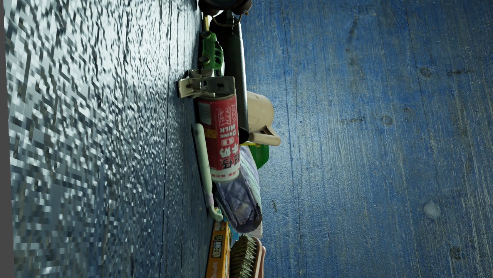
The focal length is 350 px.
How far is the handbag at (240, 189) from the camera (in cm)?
69.7
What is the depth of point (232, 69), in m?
0.563
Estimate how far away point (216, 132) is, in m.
0.468
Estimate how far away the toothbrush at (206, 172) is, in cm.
48.7
